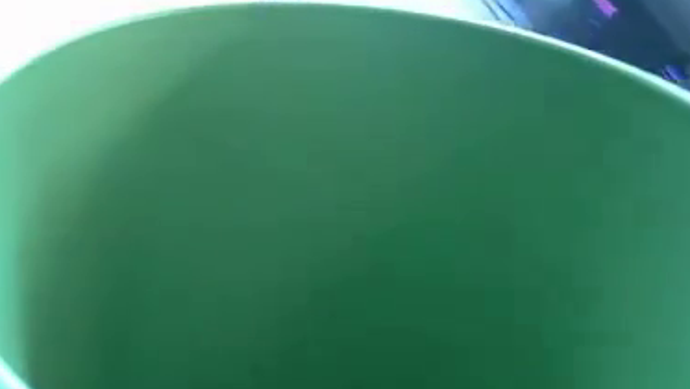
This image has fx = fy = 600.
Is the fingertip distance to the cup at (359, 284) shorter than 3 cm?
yes
